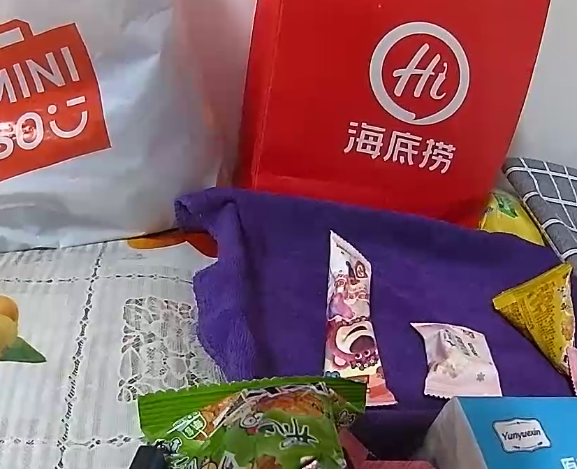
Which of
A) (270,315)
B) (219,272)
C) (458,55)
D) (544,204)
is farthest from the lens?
(544,204)

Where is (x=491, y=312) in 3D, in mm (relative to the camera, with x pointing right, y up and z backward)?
(165, -53, -317)

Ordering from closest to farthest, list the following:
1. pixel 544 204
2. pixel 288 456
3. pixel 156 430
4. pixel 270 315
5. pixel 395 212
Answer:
1. pixel 288 456
2. pixel 156 430
3. pixel 270 315
4. pixel 395 212
5. pixel 544 204

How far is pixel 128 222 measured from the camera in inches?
11.70

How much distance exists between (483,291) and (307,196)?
0.550 ft

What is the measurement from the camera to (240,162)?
37.8cm

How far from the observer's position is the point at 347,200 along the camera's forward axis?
35.4 cm

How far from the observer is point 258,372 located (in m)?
0.172

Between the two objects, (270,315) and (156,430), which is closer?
(156,430)

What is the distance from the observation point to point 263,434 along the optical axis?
3.38 inches

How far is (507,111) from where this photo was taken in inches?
13.21

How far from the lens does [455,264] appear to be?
365mm

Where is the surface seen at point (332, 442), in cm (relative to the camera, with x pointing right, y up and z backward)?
(1.0, -4.3, -8.2)

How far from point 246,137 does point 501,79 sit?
0.227 m

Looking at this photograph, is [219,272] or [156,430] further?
[219,272]

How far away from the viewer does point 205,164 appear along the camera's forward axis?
31.9cm

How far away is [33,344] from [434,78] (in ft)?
1.082

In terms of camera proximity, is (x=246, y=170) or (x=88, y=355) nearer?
(x=88, y=355)

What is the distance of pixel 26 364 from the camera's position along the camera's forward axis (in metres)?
0.187

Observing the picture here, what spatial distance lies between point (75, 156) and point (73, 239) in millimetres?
75

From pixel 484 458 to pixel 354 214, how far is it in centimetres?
23.7

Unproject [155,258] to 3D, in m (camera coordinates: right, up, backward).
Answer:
(-0.091, -0.014, -0.288)

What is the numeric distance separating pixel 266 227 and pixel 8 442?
0.229 m
